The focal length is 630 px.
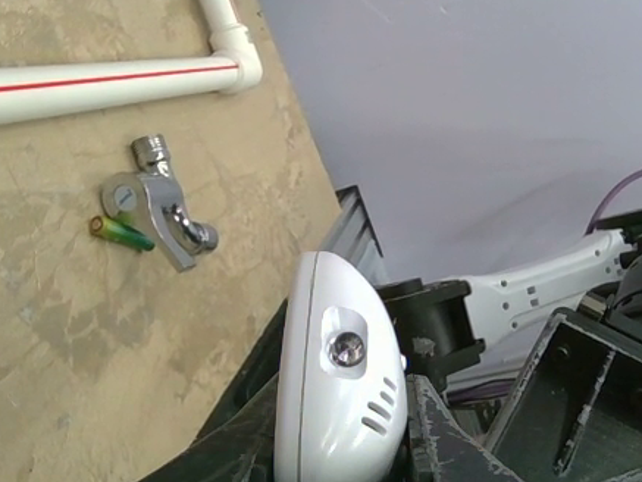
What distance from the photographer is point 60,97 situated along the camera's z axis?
0.337 meters

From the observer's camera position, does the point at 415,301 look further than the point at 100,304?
Yes

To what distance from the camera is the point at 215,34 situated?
53.7 cm

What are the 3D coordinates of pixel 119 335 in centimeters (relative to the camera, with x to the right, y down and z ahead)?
(-11.0, 5.3, 36.0)

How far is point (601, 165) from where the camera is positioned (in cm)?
70.7

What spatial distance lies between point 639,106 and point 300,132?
1.232 ft

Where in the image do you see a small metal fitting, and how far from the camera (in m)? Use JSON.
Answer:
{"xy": [154, 200], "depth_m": 0.377}

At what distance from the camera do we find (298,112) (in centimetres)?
69.0

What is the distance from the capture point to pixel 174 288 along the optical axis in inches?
16.41

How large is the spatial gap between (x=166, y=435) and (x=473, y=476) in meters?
0.319

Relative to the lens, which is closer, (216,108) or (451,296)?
(451,296)

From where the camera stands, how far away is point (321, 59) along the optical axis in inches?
28.93

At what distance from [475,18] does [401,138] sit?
0.510 ft

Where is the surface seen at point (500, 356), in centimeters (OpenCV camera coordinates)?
(23.9, 15.3, 81.3)

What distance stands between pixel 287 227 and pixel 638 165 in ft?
1.368

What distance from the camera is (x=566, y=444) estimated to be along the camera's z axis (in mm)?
182

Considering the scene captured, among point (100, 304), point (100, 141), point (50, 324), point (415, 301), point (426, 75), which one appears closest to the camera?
point (50, 324)

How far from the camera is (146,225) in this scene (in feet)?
1.241
